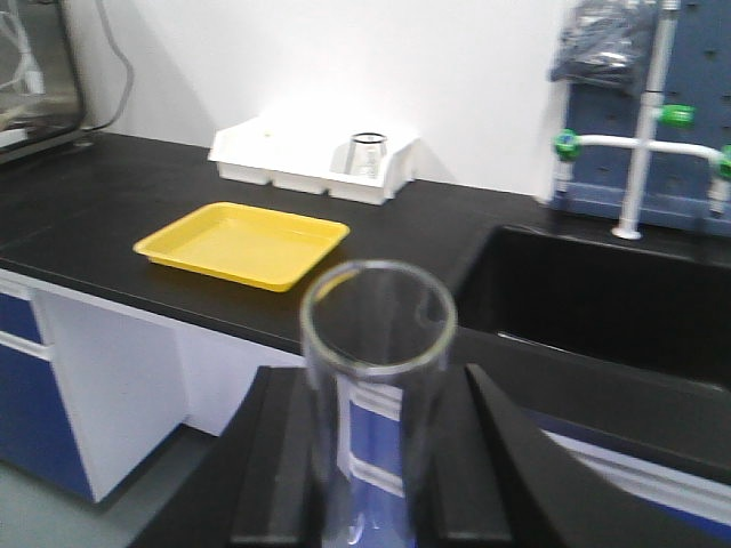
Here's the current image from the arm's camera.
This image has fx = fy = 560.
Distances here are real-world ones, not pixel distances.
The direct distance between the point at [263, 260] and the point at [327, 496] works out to 963 millimetres.
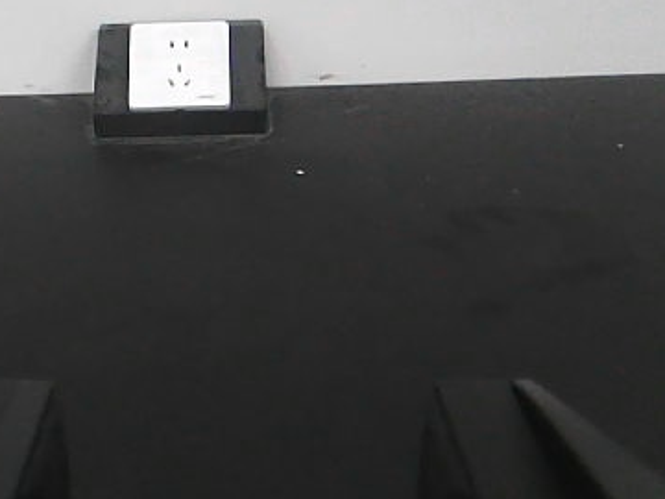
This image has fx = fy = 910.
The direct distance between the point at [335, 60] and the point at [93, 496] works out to 486 millimetres.
